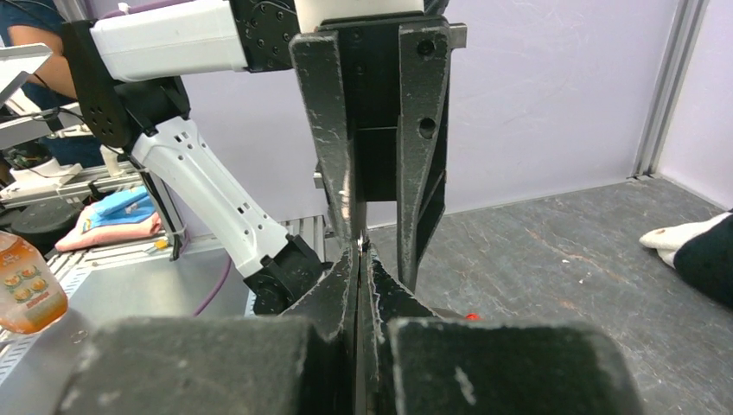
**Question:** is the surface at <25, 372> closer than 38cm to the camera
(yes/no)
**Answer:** No.

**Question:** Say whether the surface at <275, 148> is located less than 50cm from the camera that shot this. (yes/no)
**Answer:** No.

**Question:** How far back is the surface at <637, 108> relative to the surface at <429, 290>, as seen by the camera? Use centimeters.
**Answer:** Approx. 19.0cm.

